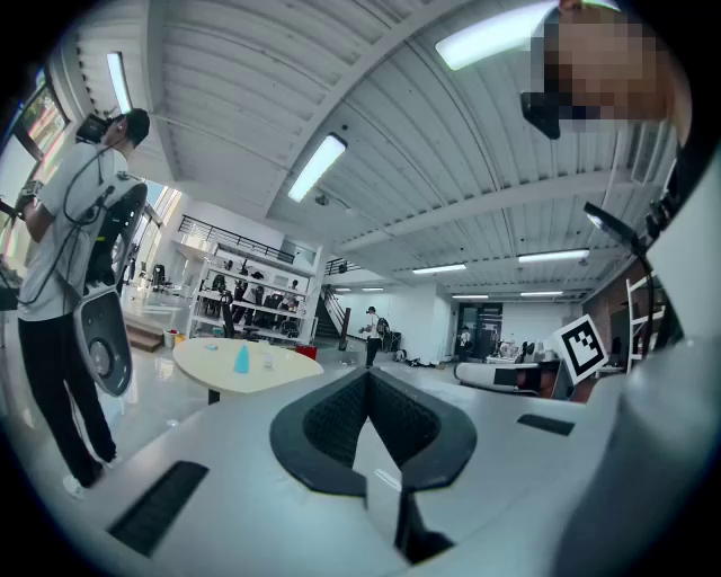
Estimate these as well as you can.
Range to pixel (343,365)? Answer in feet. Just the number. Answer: 12.6
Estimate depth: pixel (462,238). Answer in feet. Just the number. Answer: 8.9
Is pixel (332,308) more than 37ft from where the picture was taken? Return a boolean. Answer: false
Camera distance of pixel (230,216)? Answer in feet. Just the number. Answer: 20.5
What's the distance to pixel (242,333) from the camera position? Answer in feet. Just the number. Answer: 7.2
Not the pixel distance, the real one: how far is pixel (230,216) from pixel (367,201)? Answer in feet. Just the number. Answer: 24.7
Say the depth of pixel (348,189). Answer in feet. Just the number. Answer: 7.2
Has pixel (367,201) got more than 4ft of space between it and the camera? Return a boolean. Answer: true
